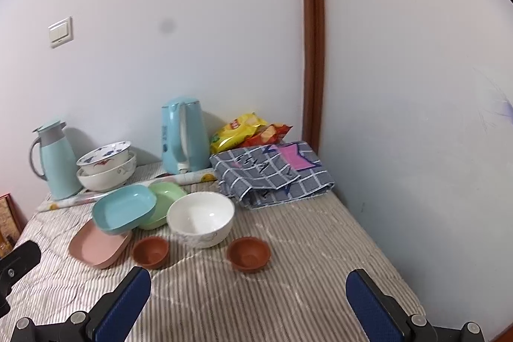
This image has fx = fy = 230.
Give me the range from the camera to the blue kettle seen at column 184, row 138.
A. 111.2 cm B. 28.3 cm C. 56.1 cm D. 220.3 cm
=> C
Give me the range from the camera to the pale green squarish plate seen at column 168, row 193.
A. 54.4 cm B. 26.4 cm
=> A
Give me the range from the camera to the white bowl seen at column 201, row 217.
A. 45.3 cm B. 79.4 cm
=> A
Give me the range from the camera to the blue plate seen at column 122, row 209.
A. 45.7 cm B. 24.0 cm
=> A
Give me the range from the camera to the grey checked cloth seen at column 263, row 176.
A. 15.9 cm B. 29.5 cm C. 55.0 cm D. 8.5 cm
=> C
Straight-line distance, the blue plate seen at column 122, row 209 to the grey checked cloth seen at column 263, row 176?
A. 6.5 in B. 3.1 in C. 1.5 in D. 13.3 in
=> D
